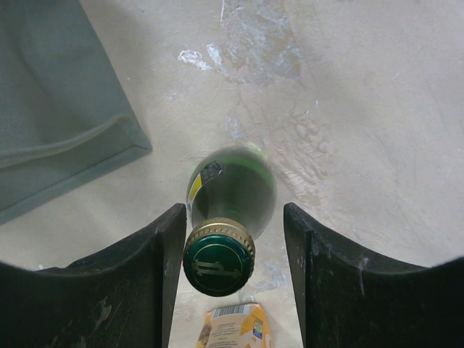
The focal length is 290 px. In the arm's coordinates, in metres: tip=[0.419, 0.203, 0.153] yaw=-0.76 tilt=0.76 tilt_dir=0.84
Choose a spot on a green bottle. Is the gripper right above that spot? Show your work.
Green bottle: at (230, 192)
Going straight down, the gripper lands at: (234, 208)
Error right in the image ≈ -0.003 m
Error up in the image ≈ 0.007 m
Image right, in the arm's axes = (cos(yaw), sin(yaw)) = (cos(-0.76), sin(-0.76)) = (0.725, -0.689)
Image up, in the arm's axes = (-sin(yaw), cos(yaw)) = (0.689, 0.725)
Move = error right * image right + error up * image up = -0.003 * (0.725, -0.689) + 0.007 * (0.689, 0.725) = (0.003, 0.007) m
Goal = tip + move = (0.419, 0.203) + (0.003, 0.007) = (0.422, 0.210) m
Length of the move = sqrt(0.003^2 + 0.007^2) = 0.008 m
Lined up (within 0.02 m)? 0.008 < 0.02, so yes
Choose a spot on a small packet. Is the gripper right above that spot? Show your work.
Small packet: at (235, 326)
Going straight down, the gripper lands at: (234, 208)
Error right in the image ≈ -0.004 m
Error up in the image ≈ -0.140 m
Image right, in the arm's axes = (cos(yaw), sin(yaw)) = (cos(-0.76), sin(-0.76)) = (0.725, -0.689)
Image up, in the arm's axes = (-sin(yaw), cos(yaw)) = (0.689, 0.725)
Move = error right * image right + error up * image up = -0.004 * (0.725, -0.689) + (-0.140) * (0.689, 0.725) = (-0.099, -0.099) m
Goal = tip + move = (0.419, 0.203) + (-0.099, -0.099) = (0.320, 0.104) m
Length of the move = sqrt((-0.099)^2 + (-0.099)^2) = 0.140 m
Lined up (within 0.02 m)? 0.140 >= 0.02, so no
